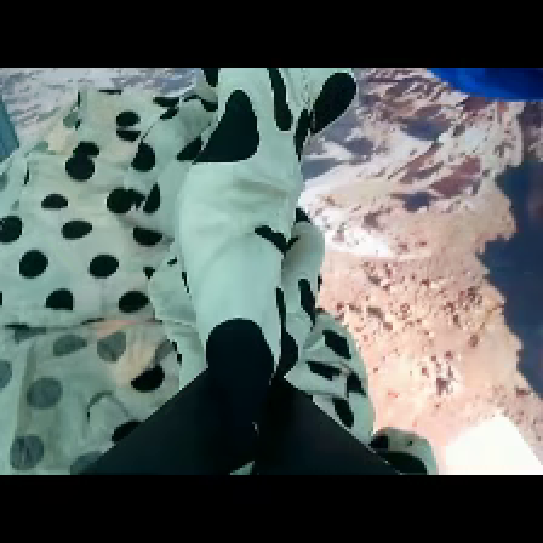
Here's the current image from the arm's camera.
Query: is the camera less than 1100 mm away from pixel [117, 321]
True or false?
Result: True
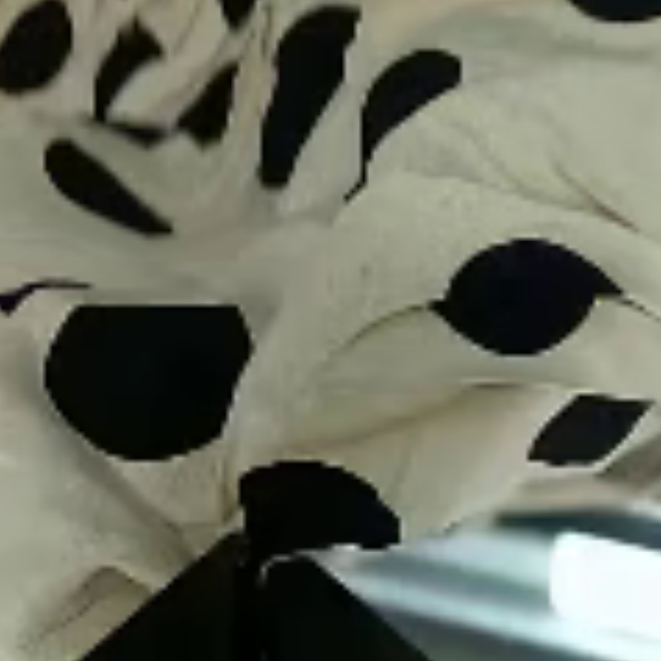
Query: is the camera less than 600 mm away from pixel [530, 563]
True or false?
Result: True
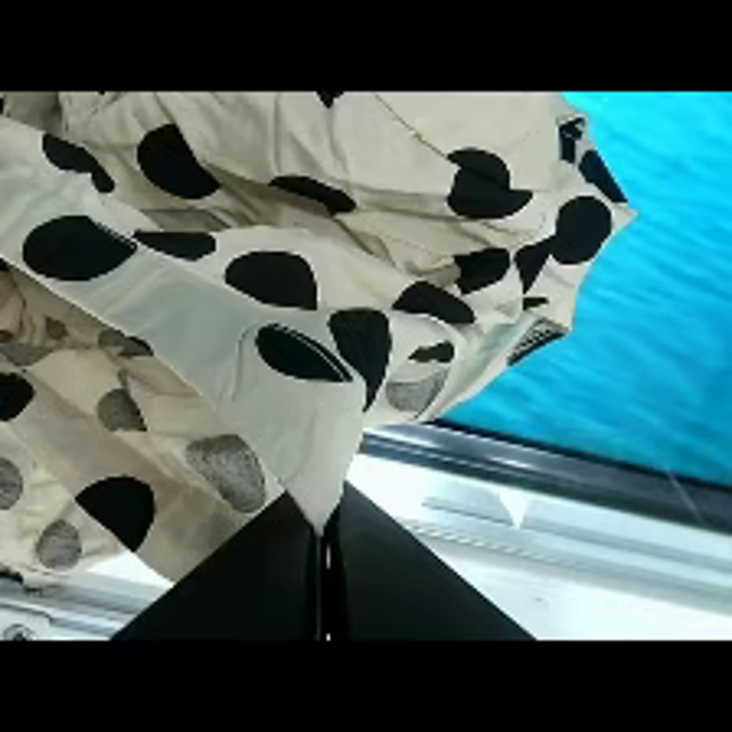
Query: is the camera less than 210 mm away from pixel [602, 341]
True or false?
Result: False
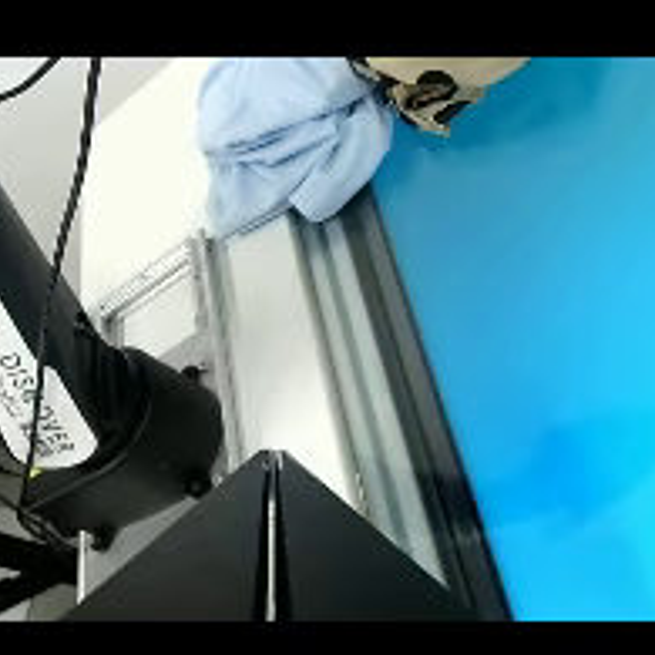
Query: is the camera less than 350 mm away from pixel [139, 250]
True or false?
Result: False
